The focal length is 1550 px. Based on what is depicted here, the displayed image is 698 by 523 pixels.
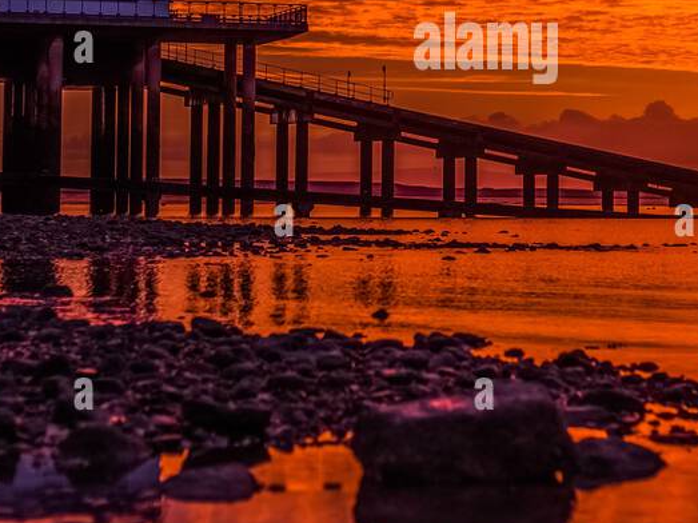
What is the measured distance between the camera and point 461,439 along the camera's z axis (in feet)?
39.1

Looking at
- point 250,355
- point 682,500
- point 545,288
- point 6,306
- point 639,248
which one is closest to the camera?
point 682,500

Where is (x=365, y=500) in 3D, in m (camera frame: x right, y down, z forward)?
(0.13, 1.71, 11.38)

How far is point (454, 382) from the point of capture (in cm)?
1662

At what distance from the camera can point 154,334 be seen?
19030 mm

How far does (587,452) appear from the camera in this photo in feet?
41.2

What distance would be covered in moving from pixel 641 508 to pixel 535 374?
19.3 ft

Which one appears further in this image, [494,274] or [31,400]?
[494,274]

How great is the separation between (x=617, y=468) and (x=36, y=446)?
459cm

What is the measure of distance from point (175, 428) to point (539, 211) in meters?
54.2

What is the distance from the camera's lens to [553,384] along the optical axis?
54.7 ft

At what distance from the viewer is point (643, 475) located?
12440 millimetres

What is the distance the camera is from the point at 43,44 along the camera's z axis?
58.4 metres

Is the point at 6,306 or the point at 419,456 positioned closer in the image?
the point at 419,456

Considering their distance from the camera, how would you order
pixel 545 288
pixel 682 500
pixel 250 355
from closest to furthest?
pixel 682 500 < pixel 250 355 < pixel 545 288

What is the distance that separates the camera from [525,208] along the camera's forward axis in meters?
66.5

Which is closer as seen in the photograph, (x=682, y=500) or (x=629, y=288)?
(x=682, y=500)

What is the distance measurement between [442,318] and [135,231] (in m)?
23.0

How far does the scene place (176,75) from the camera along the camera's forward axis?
2510 inches

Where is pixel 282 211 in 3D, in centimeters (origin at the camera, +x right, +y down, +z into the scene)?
(-262, -200, 6173)

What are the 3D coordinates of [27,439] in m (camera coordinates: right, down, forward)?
(-2.54, 1.40, 12.77)

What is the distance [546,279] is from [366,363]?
20436 millimetres

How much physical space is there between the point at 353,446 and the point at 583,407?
3.77 metres
